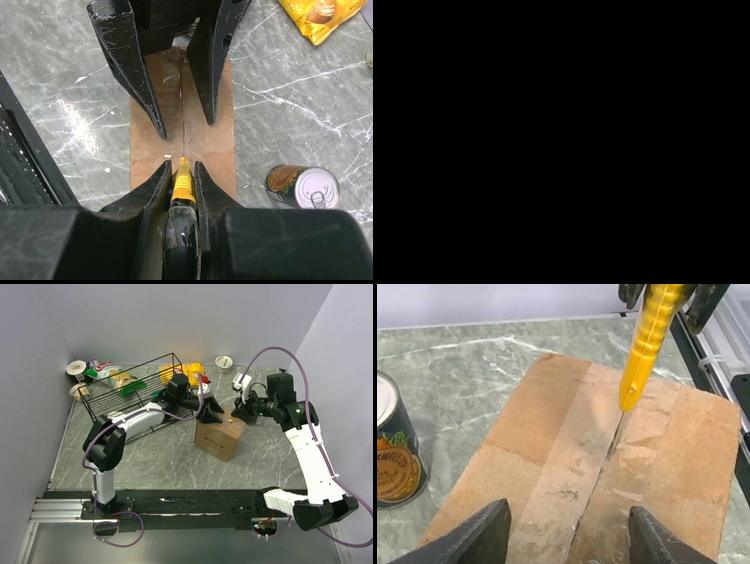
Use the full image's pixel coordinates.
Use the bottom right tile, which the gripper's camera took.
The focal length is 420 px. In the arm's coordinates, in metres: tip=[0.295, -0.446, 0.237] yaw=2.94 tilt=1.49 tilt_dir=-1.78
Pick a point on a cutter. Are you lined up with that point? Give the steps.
Cutter: pixel (665, 303)
Going straight down, the gripper lands at: (566, 521)
Gap right in the picture ≈ 0.024 m
Gap up in the picture ≈ 0.024 m
Picture right, in the arm's axes = (cos(yaw), sin(yaw)) = (cos(2.94), sin(2.94)) = (-0.980, 0.200)
Picture up, in the arm's axes = (-sin(yaw), cos(yaw)) = (-0.200, -0.980)
Move = gap right × picture right + gap up × picture up = 0.024 × (-0.980, 0.200) + 0.024 × (-0.200, -0.980) = (-0.028, -0.019) m
Target = tip + move = (0.295, -0.446) + (-0.028, -0.019) = (0.267, -0.465) m
Length of the move = √((-0.028)² + (-0.019)²) = 0.034 m
Lined up (within 0.02 m)? 0.034 ≥ 0.02, so no
